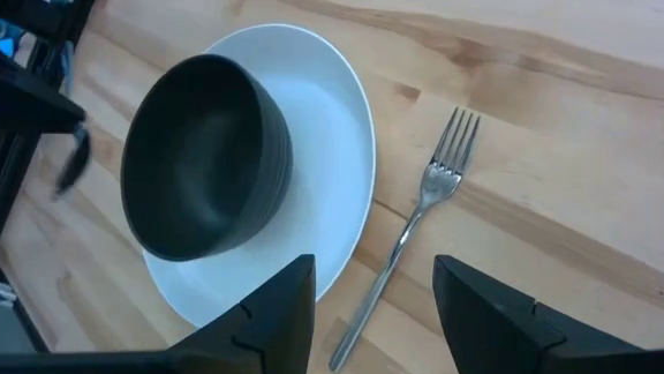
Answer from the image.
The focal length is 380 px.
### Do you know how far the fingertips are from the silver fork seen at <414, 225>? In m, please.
0.161

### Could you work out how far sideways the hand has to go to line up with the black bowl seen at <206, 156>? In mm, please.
135 left

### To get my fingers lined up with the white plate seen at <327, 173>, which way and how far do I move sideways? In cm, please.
2.7 left

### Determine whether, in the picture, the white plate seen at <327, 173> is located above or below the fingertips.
above

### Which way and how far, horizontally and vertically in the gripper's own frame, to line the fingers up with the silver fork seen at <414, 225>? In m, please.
0.036 right, 0.050 down

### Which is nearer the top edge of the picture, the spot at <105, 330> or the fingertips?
the fingertips

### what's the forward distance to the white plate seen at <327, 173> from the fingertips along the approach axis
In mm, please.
198

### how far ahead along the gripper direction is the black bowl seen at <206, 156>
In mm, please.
228

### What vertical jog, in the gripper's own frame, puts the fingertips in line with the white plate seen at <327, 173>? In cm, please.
2.6 down

